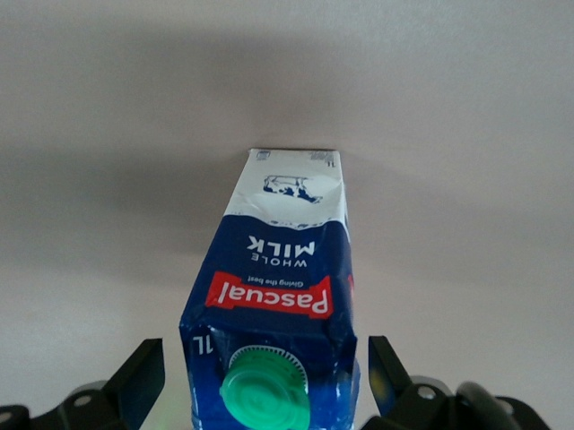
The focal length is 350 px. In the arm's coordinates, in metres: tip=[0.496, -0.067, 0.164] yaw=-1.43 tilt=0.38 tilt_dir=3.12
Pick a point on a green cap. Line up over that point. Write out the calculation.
Green cap: at (264, 394)
Where the gripper would land: (266, 342)
Gap right in the picture ≈ 0.003 m
Gap up in the picture ≈ 0.013 m (measured in the arm's xy plane; from this camera angle, the point appears below the landing spot)
Picture right, in the arm's axes = (cos(yaw), sin(yaw)) = (cos(-1.43), sin(-1.43)) = (0.140, -0.990)
Picture up, in the arm's axes = (-sin(yaw), cos(yaw)) = (0.990, 0.140)
Move = gap right * picture right + gap up * picture up = 0.003 * (0.140, -0.990) + 0.013 * (0.990, 0.140) = (0.013, -0.001) m
New position = tip + move = (0.496, -0.067) + (0.013, -0.001) = (0.509, -0.068) m
Length of the move = sqrt(0.013^2 + (-0.001)^2) = 0.013 m
Lined up before moving (within 0.02 m)? 0.013 < 0.02, so yes
